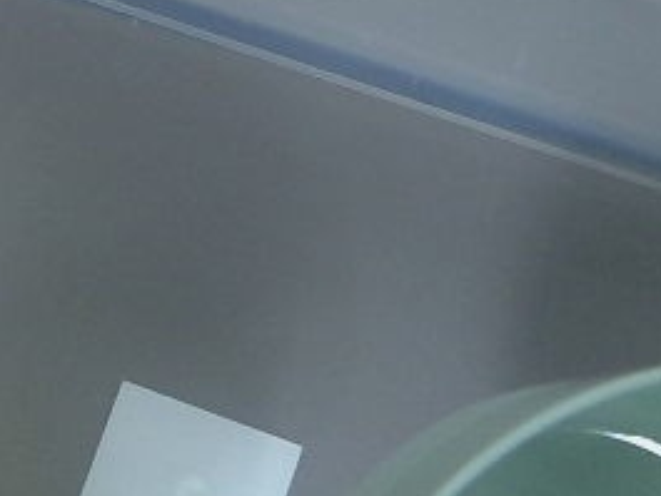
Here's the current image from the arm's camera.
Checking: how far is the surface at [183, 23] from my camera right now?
around 10.6 inches
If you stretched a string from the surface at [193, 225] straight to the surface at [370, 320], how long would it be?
around 1.9 inches
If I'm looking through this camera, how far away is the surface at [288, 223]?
around 10.8 inches
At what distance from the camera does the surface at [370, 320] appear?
around 10.9 inches
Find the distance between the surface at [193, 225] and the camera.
around 10.6 inches
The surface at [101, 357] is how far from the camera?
around 10.4 inches
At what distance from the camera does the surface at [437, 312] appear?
around 11.0 inches
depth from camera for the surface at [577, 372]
around 11.3 inches
